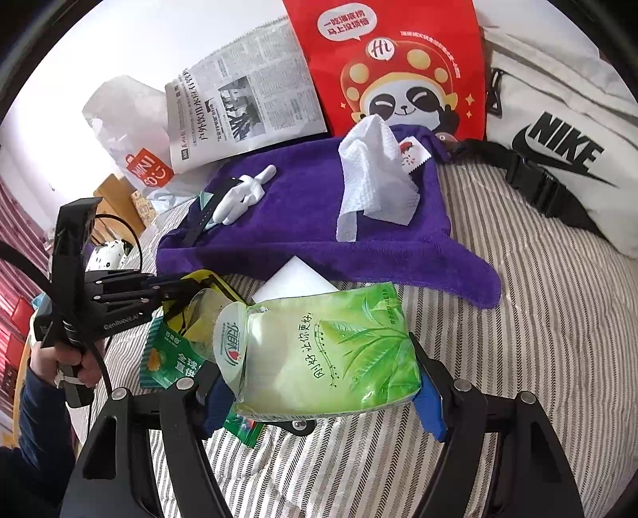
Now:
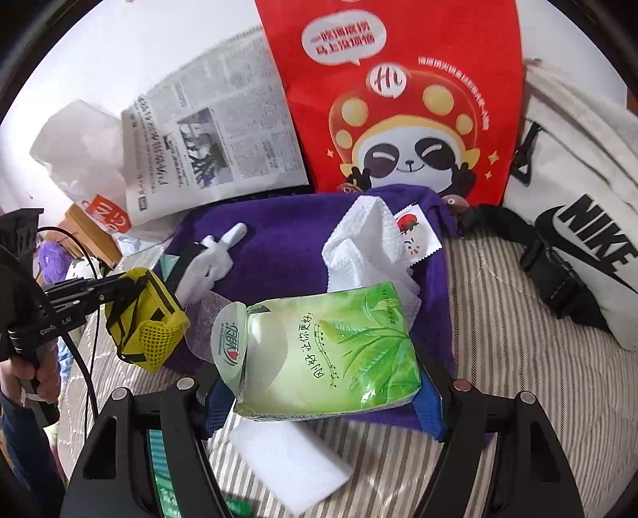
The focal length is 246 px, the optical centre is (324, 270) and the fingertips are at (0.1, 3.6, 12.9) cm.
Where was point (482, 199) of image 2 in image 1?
[467, 134]
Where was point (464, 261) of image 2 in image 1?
[456, 177]
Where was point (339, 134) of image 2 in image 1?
[348, 90]
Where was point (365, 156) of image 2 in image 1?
[370, 105]
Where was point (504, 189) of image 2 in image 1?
[484, 126]
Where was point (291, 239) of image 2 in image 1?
[313, 173]
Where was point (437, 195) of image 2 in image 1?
[429, 131]
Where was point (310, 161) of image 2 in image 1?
[327, 113]
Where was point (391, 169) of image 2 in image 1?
[390, 113]
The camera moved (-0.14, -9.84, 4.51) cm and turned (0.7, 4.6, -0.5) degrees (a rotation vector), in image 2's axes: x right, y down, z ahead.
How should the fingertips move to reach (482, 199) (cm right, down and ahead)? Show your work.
Same point in image 1: (467, 134)
Lens distortion: too large to triangulate
Estimated depth ≈ 22.4 cm
Right of the camera ≈ 17.6 cm
Down from the camera ≈ -8.0 cm
From the fingertips = (right, down, depth) − fingertips = (17.6, -8.0, 22.4) − (0.1, 3.6, 12.9) = (17.5, -11.6, 9.5) cm
Would closing now pinch that exact spot? no
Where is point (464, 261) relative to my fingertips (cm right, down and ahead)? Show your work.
Same point in image 1: (456, 177)
Lens distortion: too large to triangulate
Estimated depth ≈ 21.9 cm
Right of the camera ≈ 14.1 cm
Down from the camera ≈ -0.9 cm
From the fingertips = (right, down, depth) − fingertips = (14.1, -0.9, 21.9) − (0.1, 3.6, 12.9) = (14.0, -4.5, 9.0) cm
Would closing now pinch that exact spot? no
